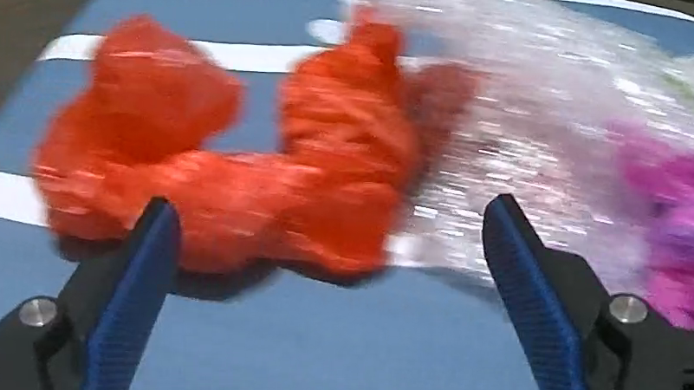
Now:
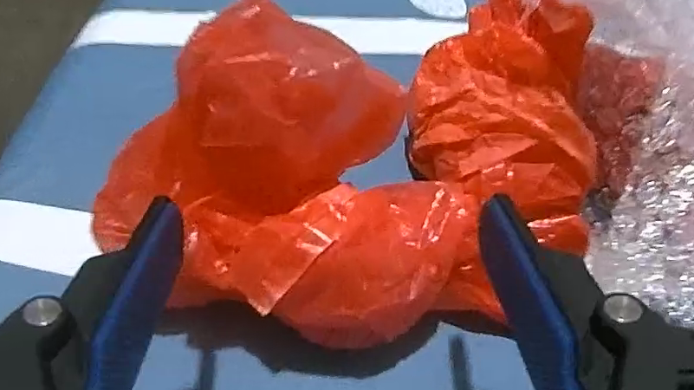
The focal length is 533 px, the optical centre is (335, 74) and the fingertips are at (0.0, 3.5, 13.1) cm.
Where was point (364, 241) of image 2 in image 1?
[206, 186]
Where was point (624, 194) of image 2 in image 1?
[439, 175]
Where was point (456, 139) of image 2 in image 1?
[302, 129]
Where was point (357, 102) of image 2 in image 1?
[208, 89]
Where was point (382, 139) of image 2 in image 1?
[229, 118]
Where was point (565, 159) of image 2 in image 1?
[380, 142]
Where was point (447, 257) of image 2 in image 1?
[276, 209]
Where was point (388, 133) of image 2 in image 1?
[235, 114]
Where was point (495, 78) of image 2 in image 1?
[335, 82]
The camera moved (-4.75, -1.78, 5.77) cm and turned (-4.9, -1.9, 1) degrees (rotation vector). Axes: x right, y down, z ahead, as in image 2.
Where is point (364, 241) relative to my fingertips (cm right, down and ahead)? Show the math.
In image 1: (206, 186)
Lens distortion: small
Without the rotation = (206, 186) rotated by (4.9, 1.9, -1) degrees = (228, 141)
Parallax in x = 228 - 364 = -136 px
Pixels from centre = 228 - 335 = -107 px
Depth = (focal length * move right - pixels from centre * move ahead) / parallax = (533 * (-4.75) - (-107) * 5.77) / (-136) = (-2531.75 - (-617.39)) / (-136) = -1914.36 / (-136) = 14.1 cm
Right of the camera ≈ 0.8 cm
Down from the camera ≈ 4.6 cm
From the fingertips = (right, down, depth) - fingertips = (0.8, 4.6, 14.1) - (0.0, 3.5, 13.1) = (0.8, 1.1, 1.0) cm
Would the fingertips close on that exact spot? maybe
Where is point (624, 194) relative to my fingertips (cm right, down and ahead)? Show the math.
In image 1: (439, 175)
Lens distortion: too large to triangulate
Depth by eye ≈ 16.2 cm
Right of the camera ≈ 10.0 cm
Down from the camera ≈ 4.2 cm
From the fingertips = (right, down, depth) - fingertips = (10.0, 4.2, 16.2) - (0.0, 3.5, 13.1) = (10.0, 0.7, 3.1) cm
Would the fingertips close on that exact spot? no
